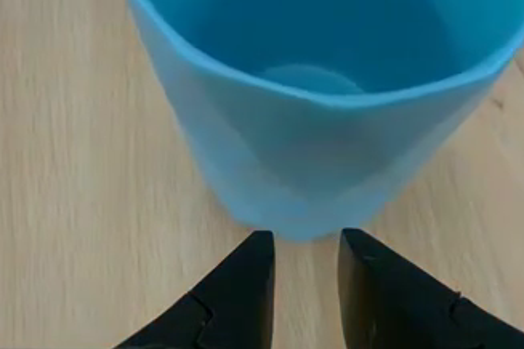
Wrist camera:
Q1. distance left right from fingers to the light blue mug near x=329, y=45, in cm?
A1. 1.3 cm right, approximately.

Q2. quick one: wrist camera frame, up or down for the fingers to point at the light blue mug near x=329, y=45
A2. Up.

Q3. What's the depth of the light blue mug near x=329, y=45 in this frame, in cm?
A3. Depth: 17.6 cm.

